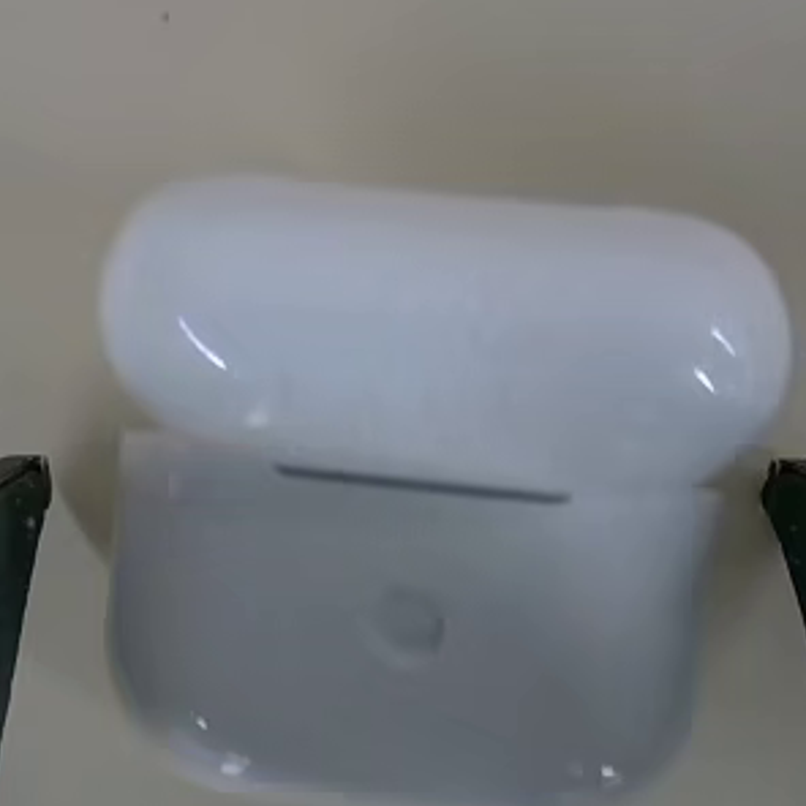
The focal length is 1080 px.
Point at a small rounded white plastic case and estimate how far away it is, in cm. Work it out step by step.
Position in the image: (412, 535)
Edges: (120, 472), (714, 522)
Span in pixels = sqrt((714 - 120)^2 + (522 - 472)^2) = 596 px
Actual span ≈ 4.9 cm
Depth = focal length * actual span / span in pixels = 1080 * 4.9 / 596 = 8.9 cm
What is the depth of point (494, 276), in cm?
7.4
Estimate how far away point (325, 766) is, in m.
0.090
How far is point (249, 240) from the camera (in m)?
0.074
